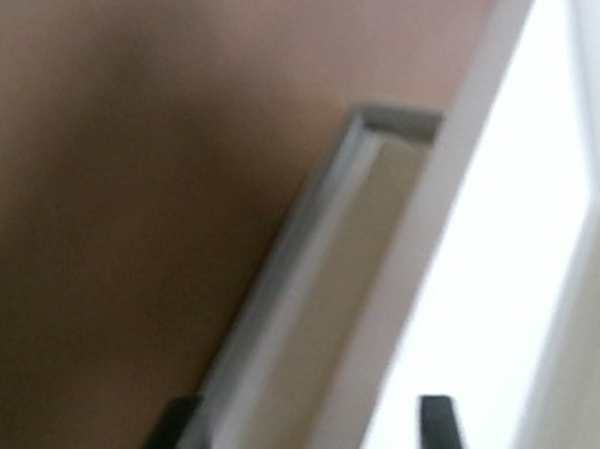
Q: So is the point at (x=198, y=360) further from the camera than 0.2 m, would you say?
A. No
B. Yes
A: B
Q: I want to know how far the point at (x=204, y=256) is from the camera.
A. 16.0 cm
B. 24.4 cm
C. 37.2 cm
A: C
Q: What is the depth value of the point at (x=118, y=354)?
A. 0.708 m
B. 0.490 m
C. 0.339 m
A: C
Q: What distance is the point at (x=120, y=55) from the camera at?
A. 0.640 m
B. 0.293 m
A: B
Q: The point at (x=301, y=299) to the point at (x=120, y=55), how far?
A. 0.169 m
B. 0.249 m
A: A
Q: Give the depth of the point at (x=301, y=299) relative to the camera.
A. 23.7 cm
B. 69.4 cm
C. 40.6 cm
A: C
